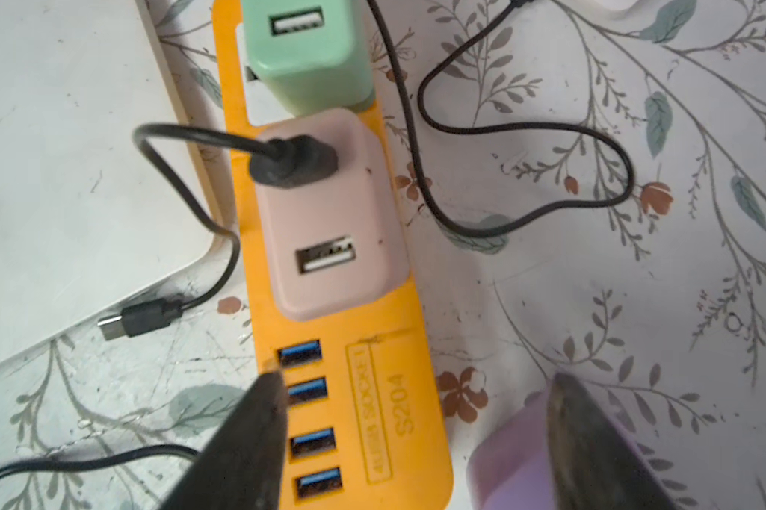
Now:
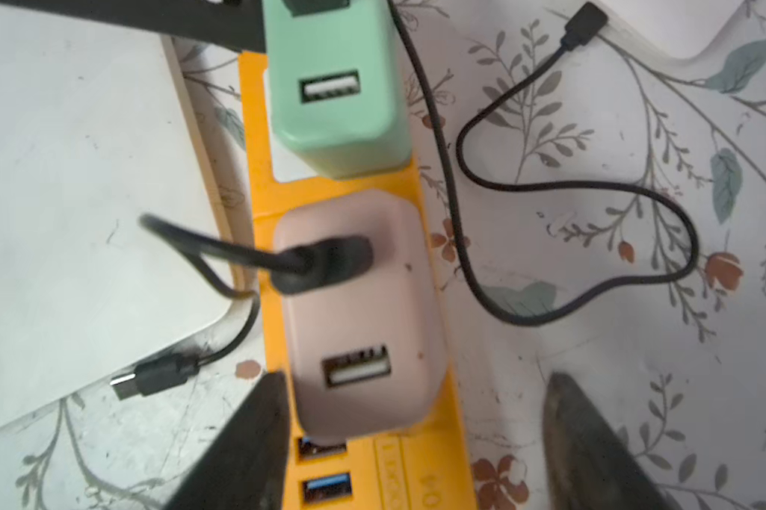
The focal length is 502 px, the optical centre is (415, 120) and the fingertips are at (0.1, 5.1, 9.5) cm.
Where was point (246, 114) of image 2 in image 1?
[221, 66]
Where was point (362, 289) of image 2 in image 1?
[328, 189]
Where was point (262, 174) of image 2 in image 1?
[237, 117]
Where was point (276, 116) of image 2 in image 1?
[249, 50]
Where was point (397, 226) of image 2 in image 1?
[359, 137]
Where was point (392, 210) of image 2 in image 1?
[354, 124]
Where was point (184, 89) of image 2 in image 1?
[161, 51]
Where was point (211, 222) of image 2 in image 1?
[191, 169]
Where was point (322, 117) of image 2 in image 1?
[290, 47]
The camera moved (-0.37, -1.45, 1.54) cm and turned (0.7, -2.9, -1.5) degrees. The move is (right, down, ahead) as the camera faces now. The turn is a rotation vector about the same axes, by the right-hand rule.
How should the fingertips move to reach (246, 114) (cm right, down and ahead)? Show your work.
Match in image 1: (221, 66)
Lens distortion: small
With the camera's turn undone = (221, 66) rotated by (-0.7, 2.9, 1.5) degrees = (251, 68)
Parallax in y = 68 - 114 = -46 px
Pixels from centre = 68 - 120 = -52 px
Depth = (focal length × move down - pixels from centre × move ahead) / parallax = (502 × (-1.45) - (-52) × 1.54) / (-46) = (-727.9 - (-80.08)) / (-46) = -647.82 / (-46) = 14.1 cm
Right of the camera = (x - centre x) × depth / focal length = (246 - 415) × 14.1 / 502 = -4.7 cm
Down from the camera = (y - centre y) × depth / focal length = (114 - 120) × 14.1 / 502 = -0.2 cm
Offset = (right, down, depth) - fingertips = (-4.7, -0.2, 14.1) - (0.1, 5.1, 9.5) = (-4.8, -5.3, 4.6) cm
Is that point where the fingertips would close? no
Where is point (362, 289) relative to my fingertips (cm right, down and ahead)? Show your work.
Match in image 1: (328, 189)
Lens distortion: small
With the camera's turn undone = (328, 189) rotated by (-0.7, 2.9, 1.5) degrees = (352, 193)
Parallax in y = 193 - 289 = -96 px
Pixels from centre = 193 - 120 = 73 px
Depth = (focal length × move down - pixels from centre × move ahead) / parallax = (502 × (-1.45) - 73 × 1.54) / (-96) = (-727.9 - 112.42) / (-96) = -840.32 / (-96) = 8.8 cm
Right of the camera = (x - centre x) × depth / focal length = (362 - 415) × 8.8 / 502 = -0.9 cm
Down from the camera = (y - centre y) × depth / focal length = (289 - 120) × 8.8 / 502 = 3.0 cm
Offset = (right, down, depth) - fingertips = (-0.9, 3.0, 8.8) - (0.1, 5.1, 9.5) = (-1.0, -2.1, -0.7) cm
Is that point where the fingertips would close? no
